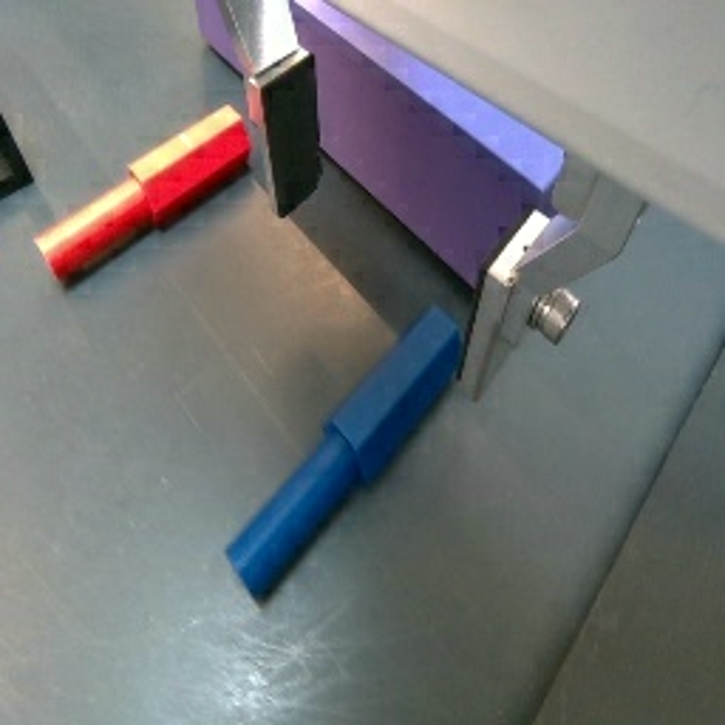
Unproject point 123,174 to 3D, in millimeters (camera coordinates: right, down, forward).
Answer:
(-119, -72, 225)

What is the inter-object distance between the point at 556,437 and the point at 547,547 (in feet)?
0.11

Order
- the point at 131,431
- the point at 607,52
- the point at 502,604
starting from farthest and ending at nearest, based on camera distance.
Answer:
the point at 131,431, the point at 502,604, the point at 607,52

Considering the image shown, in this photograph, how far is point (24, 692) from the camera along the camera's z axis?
0.13 m

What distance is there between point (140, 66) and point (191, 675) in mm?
261

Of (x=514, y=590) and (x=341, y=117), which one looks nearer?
(x=514, y=590)

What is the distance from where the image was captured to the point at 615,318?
0.647 feet

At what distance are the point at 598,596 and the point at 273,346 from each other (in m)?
0.13

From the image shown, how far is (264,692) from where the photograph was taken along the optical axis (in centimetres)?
12.9

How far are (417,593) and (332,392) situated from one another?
2.51 inches

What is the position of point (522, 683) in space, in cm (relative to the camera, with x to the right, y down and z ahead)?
(5.1, 7.4, 13.3)

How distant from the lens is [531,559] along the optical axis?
15.0cm

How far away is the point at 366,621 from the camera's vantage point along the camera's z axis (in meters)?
0.14

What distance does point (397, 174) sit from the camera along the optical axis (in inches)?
7.81

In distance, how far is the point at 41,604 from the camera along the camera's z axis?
137 millimetres

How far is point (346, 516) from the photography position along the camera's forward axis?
15.3cm

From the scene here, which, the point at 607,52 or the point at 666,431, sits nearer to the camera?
the point at 607,52

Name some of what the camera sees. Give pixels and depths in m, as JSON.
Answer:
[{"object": "board", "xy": [429, 128], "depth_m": 0.173}]
